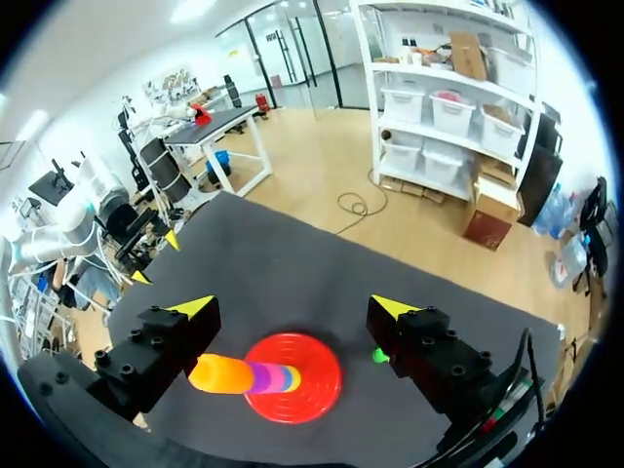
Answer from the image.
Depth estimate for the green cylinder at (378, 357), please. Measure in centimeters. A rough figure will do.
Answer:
It's roughly 26 centimeters from the lens.
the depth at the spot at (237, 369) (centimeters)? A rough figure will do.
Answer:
The depth is 15 centimeters.
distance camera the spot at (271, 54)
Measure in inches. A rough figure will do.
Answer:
Roughly 123 inches.
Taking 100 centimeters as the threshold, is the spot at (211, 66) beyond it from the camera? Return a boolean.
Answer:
true
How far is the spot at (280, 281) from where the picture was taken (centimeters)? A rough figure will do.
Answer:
It's about 42 centimeters away.
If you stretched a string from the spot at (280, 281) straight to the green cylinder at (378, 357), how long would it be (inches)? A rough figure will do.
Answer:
I get 10 inches.
